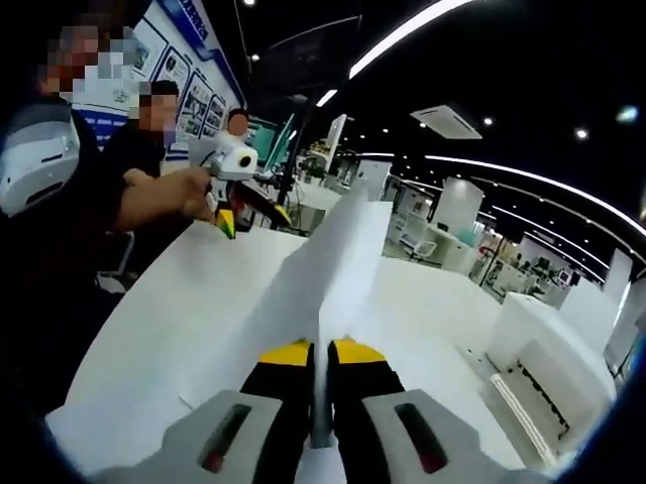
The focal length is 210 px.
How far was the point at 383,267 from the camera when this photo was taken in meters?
0.634

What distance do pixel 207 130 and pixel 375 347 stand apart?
4015mm

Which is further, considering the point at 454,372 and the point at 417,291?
the point at 417,291

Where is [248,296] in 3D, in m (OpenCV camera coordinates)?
(-0.114, 0.080, 0.312)

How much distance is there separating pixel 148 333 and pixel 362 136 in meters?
5.889

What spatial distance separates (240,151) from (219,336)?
28.8 centimetres

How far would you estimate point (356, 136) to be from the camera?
5095 millimetres

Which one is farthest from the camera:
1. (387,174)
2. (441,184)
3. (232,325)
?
(441,184)

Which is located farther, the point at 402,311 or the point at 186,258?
the point at 402,311

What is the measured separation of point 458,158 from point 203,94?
5.068 meters

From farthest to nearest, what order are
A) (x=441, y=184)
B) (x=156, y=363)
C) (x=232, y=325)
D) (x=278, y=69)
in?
(x=441, y=184) → (x=278, y=69) → (x=232, y=325) → (x=156, y=363)

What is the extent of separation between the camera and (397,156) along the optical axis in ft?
16.380

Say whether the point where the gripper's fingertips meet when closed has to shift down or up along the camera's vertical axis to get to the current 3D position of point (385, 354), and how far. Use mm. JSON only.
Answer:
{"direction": "down", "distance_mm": 107}

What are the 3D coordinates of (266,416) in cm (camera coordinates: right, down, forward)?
(-1.6, 5.1, 4.7)

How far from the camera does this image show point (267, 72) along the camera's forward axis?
30.62 inches

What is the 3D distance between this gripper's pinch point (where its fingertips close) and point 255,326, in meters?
0.171

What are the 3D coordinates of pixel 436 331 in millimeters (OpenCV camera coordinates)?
(239, 179, 373)

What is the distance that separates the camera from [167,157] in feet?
6.293

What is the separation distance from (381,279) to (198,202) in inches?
18.59

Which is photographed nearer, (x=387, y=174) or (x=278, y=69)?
(x=278, y=69)

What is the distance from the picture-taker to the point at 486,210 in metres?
4.570

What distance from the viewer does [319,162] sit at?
11.008 feet

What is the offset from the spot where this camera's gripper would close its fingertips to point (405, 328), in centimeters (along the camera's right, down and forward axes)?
(14.5, 10.0, 23.0)

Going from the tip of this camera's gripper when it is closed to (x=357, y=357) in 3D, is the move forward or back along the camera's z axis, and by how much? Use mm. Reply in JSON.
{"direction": "back", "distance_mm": 40}

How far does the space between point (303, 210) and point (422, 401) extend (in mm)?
2155

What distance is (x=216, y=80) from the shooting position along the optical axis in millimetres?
2326

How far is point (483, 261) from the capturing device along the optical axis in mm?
3048
